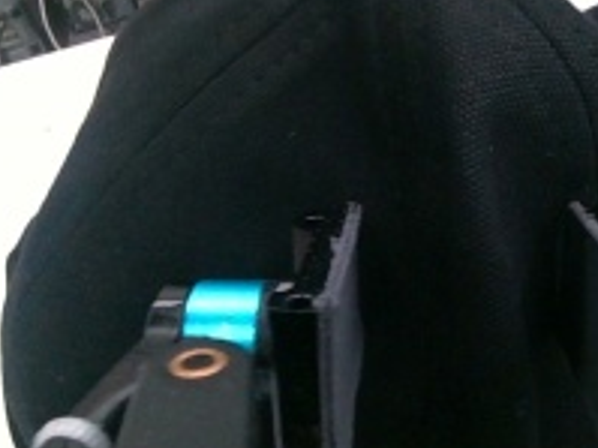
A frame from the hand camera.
When you look at this photo, can you tell me which of the two, the point at (x=82, y=269) or the point at (x=452, y=386), is positioned farther away from the camera that took it?
1) the point at (x=82, y=269)
2) the point at (x=452, y=386)
1) the point at (x=82, y=269)
When you look at this photo, can you tell me which of the two, the point at (x=130, y=314) or the point at (x=7, y=79), is positioned farther away from the camera that took it?
1) the point at (x=130, y=314)
2) the point at (x=7, y=79)
2) the point at (x=7, y=79)
I want to know how far the point at (x=509, y=335) is from the camera.
1) 9 cm
2) 45 cm
3) 98 cm
4) 20 cm
1) 9 cm
Is the point at (x=422, y=211) less than 20 cm out from the lens?
1) No
2) Yes
2) Yes
I need to know: is the point at (x=431, y=332) over 4 cm from the camera?
1) Yes
2) No
1) Yes
Give me the direct distance from the point at (x=130, y=314) to the point at (x=509, y=335).
1) 6 cm
2) 4 cm
1) 6 cm
